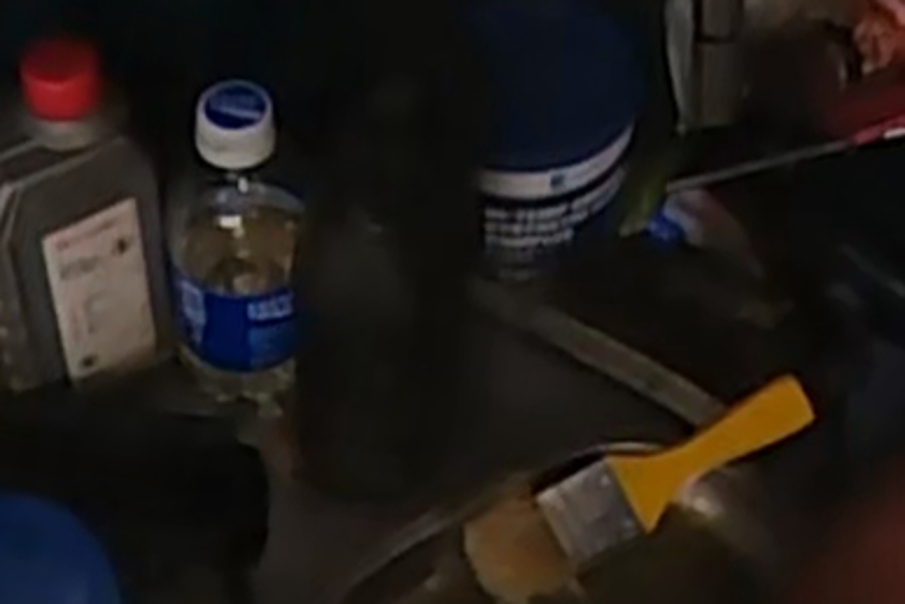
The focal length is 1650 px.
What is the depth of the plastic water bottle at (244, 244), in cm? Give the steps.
Endpoints: (244, 79), (223, 399)
Real span: about 13.2 cm
Apparent span = sqrt((244 - 223)^2 + (399 - 79)^2) = 321 px
Depth = focal length * real span / apparent span = 1650 * 13.2 / 321 = 67.9 cm
